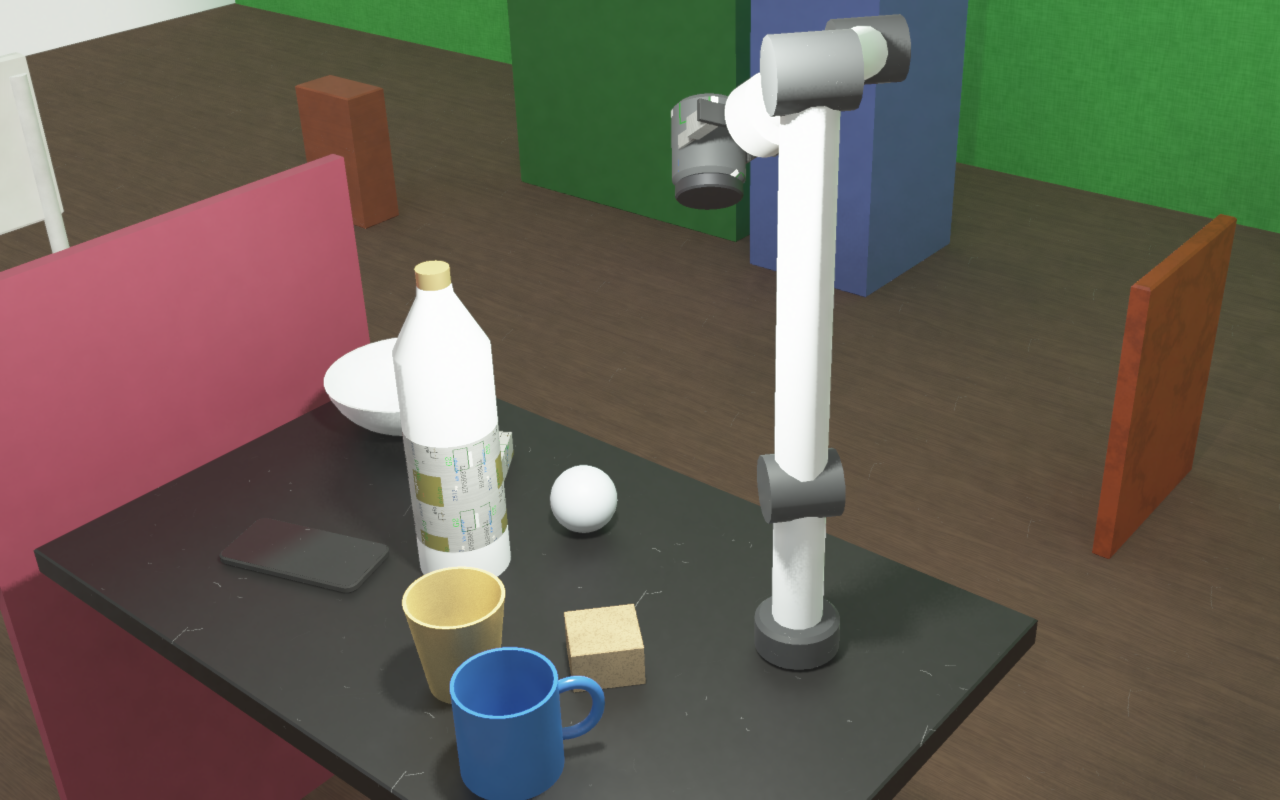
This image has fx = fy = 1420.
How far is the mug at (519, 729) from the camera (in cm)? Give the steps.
Real size ≈ 9.8 cm
Endpoints: (451, 696), (563, 751)
Size in the image = √((563 − 451)² + (751 − 696)²) = 125 px
Depth = focal length × real size / size in the image = 1420 × 9.8 / 125 = 111.3 cm
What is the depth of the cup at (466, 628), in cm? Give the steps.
Real size ≈ 7.4 cm
Endpoints: (416, 645), (502, 617)
Size in the image = √((502 − 416)² + (645 − 617)²) = 90 px
Depth = focal length × real size / size in the image = 1420 × 7.4 / 90 = 116.8 cm
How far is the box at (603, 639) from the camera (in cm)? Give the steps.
Real size ≈ 6.9 cm
Endpoints: (600, 608), (609, 687)
Size in the image = √((609 − 600)² + (687 − 608)²) = 80 px
Depth = focal length × real size / size in the image = 1420 × 6.9 / 80 = 122.5 cm
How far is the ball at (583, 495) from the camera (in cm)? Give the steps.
Real size ≈ 6.5 cm
Endpoints: (583, 465), (583, 532)
Size in the image = 532 − 465 = 67 px
Depth = focal length × real size / size in the image = 1420 × 6.5 / 67 = 137.8 cm
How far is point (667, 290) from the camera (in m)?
3.393
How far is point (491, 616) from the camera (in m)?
1.166
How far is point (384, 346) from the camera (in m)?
1.685
